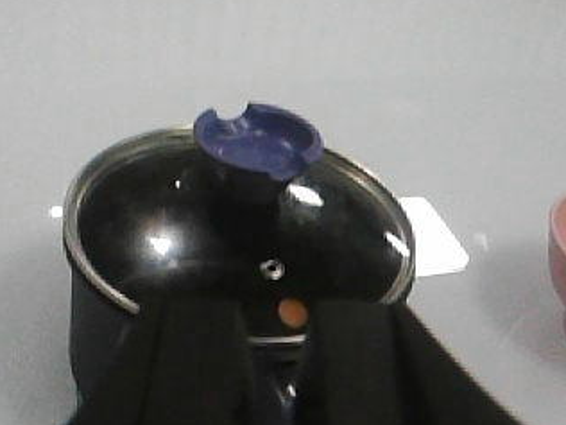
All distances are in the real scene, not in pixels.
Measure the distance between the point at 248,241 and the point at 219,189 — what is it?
0.095 ft

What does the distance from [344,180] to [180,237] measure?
108mm

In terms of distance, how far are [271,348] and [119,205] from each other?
0.113 metres

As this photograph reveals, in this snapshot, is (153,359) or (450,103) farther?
(450,103)

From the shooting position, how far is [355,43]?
0.844 meters

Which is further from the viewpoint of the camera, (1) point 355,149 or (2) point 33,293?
(1) point 355,149

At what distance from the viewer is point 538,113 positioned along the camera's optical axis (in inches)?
30.59

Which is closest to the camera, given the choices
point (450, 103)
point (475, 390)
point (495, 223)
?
point (475, 390)

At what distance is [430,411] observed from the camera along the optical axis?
0.089m

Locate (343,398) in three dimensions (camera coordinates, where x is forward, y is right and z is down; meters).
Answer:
(0.097, 0.006, 0.020)

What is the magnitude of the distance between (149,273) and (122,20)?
18.73 inches

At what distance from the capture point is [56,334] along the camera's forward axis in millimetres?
477

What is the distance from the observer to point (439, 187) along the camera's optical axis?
2.123ft

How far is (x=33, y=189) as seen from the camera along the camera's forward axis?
1.896 feet

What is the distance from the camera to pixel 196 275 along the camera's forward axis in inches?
15.25

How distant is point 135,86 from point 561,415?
1.356ft

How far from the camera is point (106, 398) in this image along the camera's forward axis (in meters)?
0.092

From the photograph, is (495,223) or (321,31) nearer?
(495,223)

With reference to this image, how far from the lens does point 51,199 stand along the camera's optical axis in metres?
0.572

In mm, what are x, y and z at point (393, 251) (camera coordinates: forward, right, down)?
(430, 54, 19)

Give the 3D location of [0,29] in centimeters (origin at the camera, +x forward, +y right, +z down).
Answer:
(75.7, -24.5, -15.9)

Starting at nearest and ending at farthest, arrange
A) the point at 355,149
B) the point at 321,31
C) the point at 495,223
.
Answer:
the point at 495,223 < the point at 355,149 < the point at 321,31

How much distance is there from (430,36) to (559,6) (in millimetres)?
226
